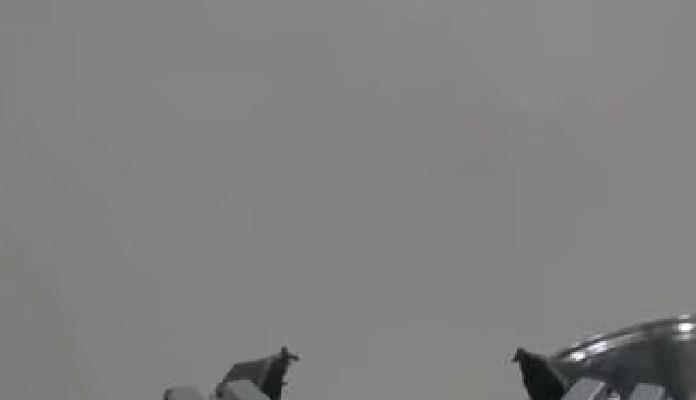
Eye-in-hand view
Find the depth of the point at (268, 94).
Roughly 625 mm
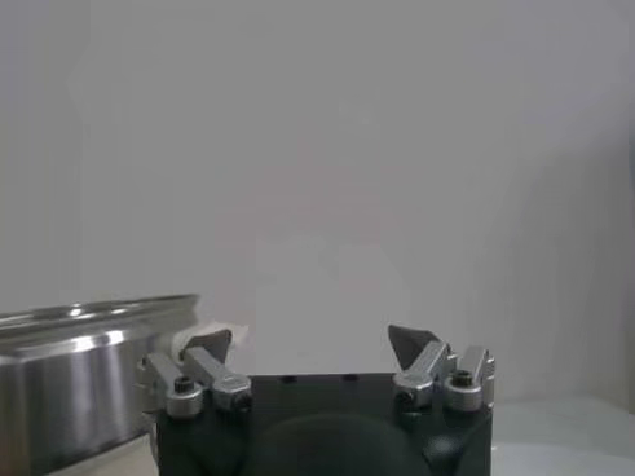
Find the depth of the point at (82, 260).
Roughly 556 mm
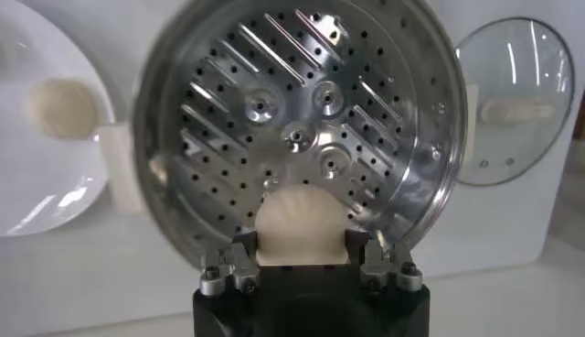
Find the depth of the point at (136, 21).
Roughly 397 mm
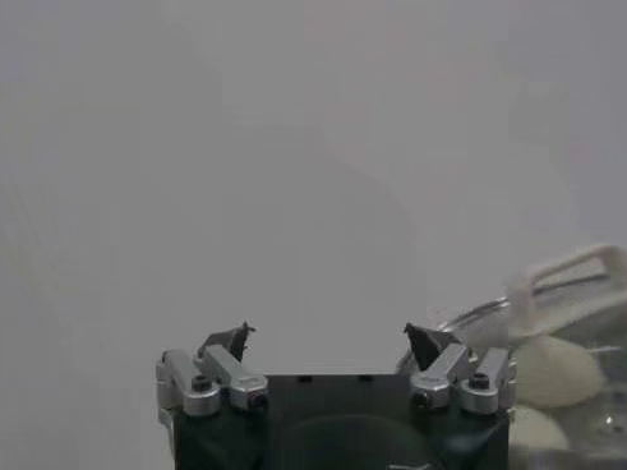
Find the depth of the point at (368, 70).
Roughly 596 mm
